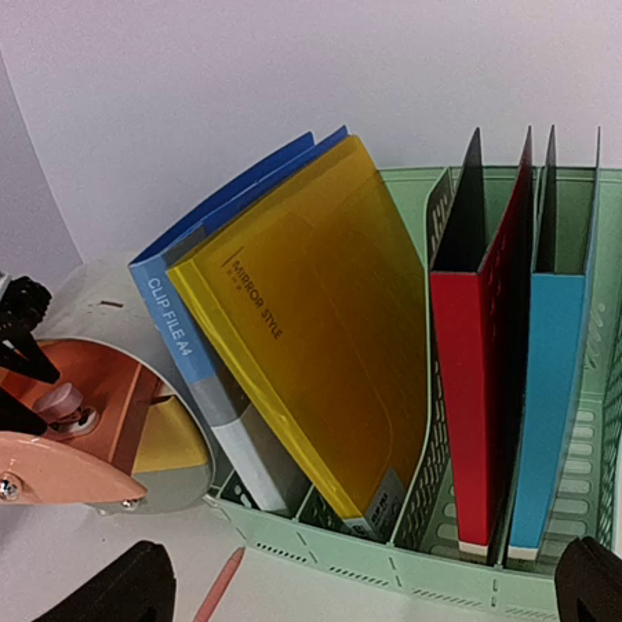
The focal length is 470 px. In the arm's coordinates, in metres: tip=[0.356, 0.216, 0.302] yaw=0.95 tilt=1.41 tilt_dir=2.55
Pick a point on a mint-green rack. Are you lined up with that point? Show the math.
Mint-green rack: at (417, 564)
Where the gripper would land, going straight down: below the image
Error right in the image ≈ -0.005 m
Error up in the image ≈ 0.113 m
Image right, in the arm's axes = (cos(yaw), sin(yaw)) = (cos(0.95), sin(0.95)) = (0.582, 0.813)
Image up, in the arm's axes = (-sin(yaw), cos(yaw)) = (-0.813, 0.582)
Move = error right · image right + error up · image up = -0.005 · (0.582, 0.813) + 0.113 · (-0.813, 0.582) = (-0.095, 0.062) m
Goal = tip + move = (0.356, 0.216) + (-0.095, 0.062) = (0.261, 0.278) m
Distance to move = √((-0.095)² + 0.062²) = 0.113 m
Lined up (within 0.02 m)? 0.113 ≥ 0.02, so no
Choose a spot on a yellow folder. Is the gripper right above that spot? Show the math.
Yellow folder: at (304, 293)
Where the gripper would land, going straight down: below the image
Error right in the image ≈ -0.049 m
Error up in the image ≈ 0.218 m
Image right, in the arm's axes = (cos(yaw), sin(yaw)) = (cos(0.95), sin(0.95)) = (0.582, 0.813)
Image up, in the arm's axes = (-sin(yaw), cos(yaw)) = (-0.813, 0.582)
Move = error right · image right + error up · image up = -0.049 · (0.582, 0.813) + 0.218 · (-0.813, 0.582) = (-0.206, 0.087) m
Goal = tip + move = (0.356, 0.216) + (-0.206, 0.087) = (0.150, 0.303) m
Distance to move = √((-0.206)² + 0.087²) = 0.224 m
Lined up (within 0.02 m)? 0.224 ≥ 0.02, so no
